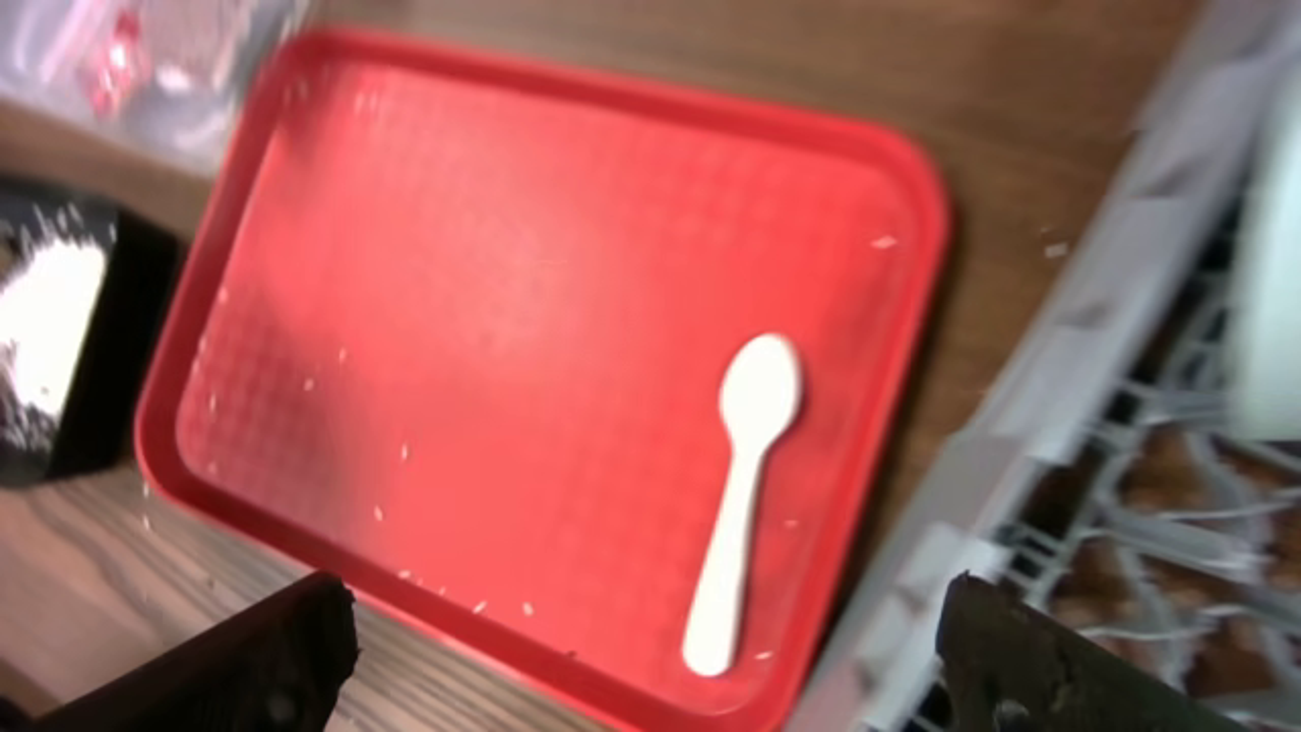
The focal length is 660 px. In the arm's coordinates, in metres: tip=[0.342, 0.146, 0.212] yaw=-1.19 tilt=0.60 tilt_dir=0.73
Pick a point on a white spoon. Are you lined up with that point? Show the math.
White spoon: at (742, 499)
Where the gripper would land if lowered vertically: (753, 498)
Offset right in the image ≈ -0.005 m
Offset up in the image ≈ 0.000 m
Image right, in the arm's axes = (cos(yaw), sin(yaw)) = (cos(-1.19), sin(-1.19)) = (0.372, -0.928)
Image up, in the arm's axes = (-sin(yaw), cos(yaw)) = (0.928, 0.372)
Move = offset right × image right + offset up × image up = -0.005 × (0.372, -0.928) + 0.000 × (0.928, 0.372) = (-0.002, 0.005) m
New position = tip + move = (0.342, 0.146) + (-0.002, 0.005) = (0.340, 0.151) m
Length of the move = √((-0.002)² + 0.005²) = 0.005 m
Lined up (within 0.02 m)? 0.005 < 0.02, so yes
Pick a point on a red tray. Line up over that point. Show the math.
Red tray: at (509, 285)
Where the gripper would land if lowered vertically: (753, 498)
Offset right in the image ≈ -0.128 m
Offset up in the image ≈ 0.108 m
Image right, in the arm's axes = (cos(yaw), sin(yaw)) = (cos(-1.19), sin(-1.19)) = (0.372, -0.928)
Image up, in the arm's axes = (-sin(yaw), cos(yaw)) = (0.928, 0.372)
Move = offset right × image right + offset up × image up = -0.128 × (0.372, -0.928) + 0.108 × (0.928, 0.372) = (0.053, 0.159) m
New position = tip + move = (0.342, 0.146) + (0.053, 0.159) = (0.395, 0.305) m
Length of the move = √(0.053² + 0.159²) = 0.168 m
Already lined up (within 0.02 m)? 0.168 ≥ 0.02, so no
